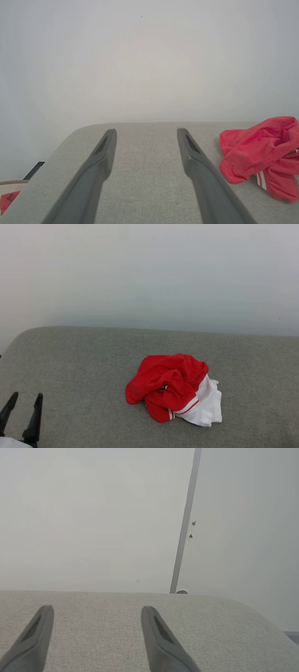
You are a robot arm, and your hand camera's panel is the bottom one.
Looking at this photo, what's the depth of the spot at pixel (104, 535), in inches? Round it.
The spot at pixel (104, 535) is at a depth of 24 inches.

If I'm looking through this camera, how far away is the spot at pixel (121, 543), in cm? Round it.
The distance from the camera to the spot at pixel (121, 543) is 62 centimeters.

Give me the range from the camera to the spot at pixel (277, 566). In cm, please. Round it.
From where the picture was taken, the spot at pixel (277, 566) is about 81 centimeters away.

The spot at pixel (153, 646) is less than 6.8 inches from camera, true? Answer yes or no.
Yes

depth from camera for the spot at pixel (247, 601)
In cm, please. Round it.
The spot at pixel (247, 601) lies at roughly 84 centimeters from the camera.

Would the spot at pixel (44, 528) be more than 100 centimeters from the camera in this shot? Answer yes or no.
No

